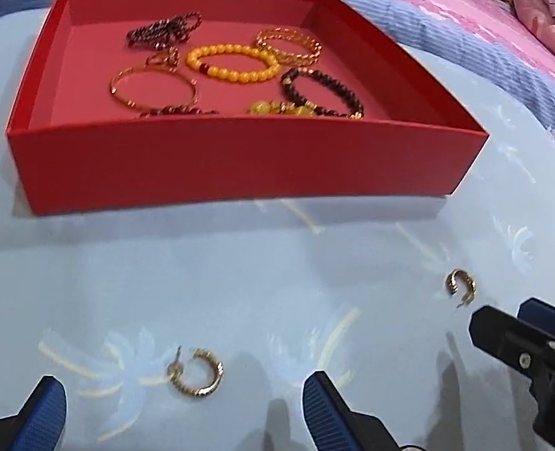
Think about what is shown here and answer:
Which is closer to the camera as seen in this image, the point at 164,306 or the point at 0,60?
the point at 164,306

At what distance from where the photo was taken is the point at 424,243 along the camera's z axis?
0.207 m

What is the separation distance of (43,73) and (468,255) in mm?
257

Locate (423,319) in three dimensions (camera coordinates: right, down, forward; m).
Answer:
(0.070, 0.041, 0.176)

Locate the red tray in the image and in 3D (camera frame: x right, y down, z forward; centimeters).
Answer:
[246,161], at (-1.3, -2.8, 17.1)

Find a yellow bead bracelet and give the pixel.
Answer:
(233, 63)

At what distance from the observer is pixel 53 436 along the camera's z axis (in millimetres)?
84

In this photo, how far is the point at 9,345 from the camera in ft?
0.386

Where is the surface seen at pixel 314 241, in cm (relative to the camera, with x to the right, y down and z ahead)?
(1.7, 0.7, 18.7)

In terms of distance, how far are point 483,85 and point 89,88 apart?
43.2 centimetres

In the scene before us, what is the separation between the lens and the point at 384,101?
29.0 cm

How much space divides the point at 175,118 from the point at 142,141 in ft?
0.053

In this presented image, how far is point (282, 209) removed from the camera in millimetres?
195

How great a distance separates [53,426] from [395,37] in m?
0.519

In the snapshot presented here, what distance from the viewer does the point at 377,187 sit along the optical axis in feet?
0.699

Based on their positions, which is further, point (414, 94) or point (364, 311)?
point (414, 94)

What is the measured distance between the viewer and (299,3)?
1.153ft

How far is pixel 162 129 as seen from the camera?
0.144m

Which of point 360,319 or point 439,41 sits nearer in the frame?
point 360,319
